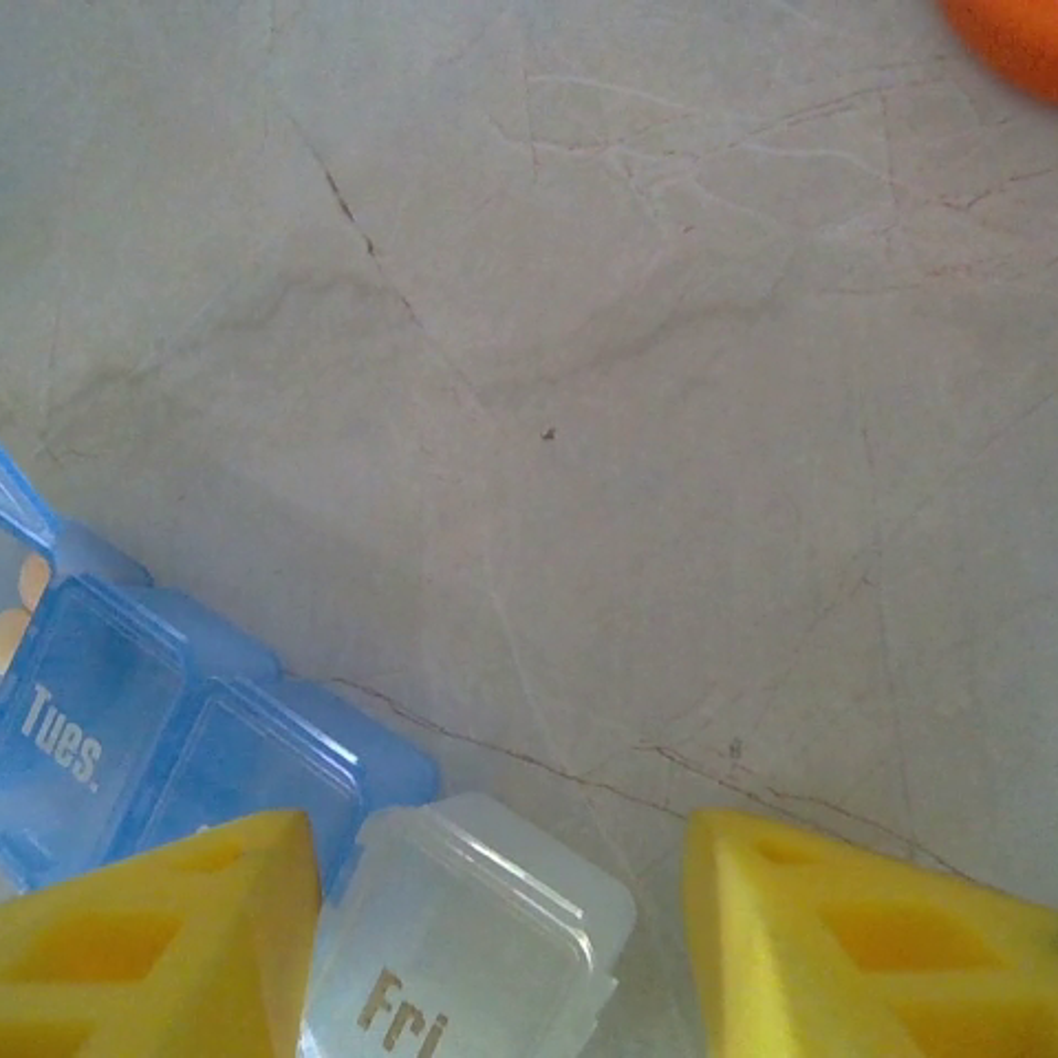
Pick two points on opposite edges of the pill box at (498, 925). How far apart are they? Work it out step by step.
Actual size: about 3.4 cm
Edge pixels: (322, 925), (631, 925)
Apparent size = 631 - 322 = 309 px
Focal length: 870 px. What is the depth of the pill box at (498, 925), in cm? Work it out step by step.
Depth = focal length * actual size / apparent size = 870 * 3.4 / 309 = 9.6 cm
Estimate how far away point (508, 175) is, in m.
0.12
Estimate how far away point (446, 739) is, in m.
0.12
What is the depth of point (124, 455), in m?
0.14
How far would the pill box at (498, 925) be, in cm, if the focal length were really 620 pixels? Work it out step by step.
Depth = focal length * actual size / apparent size = 620 * 3.4 / 309 = 6.8 cm
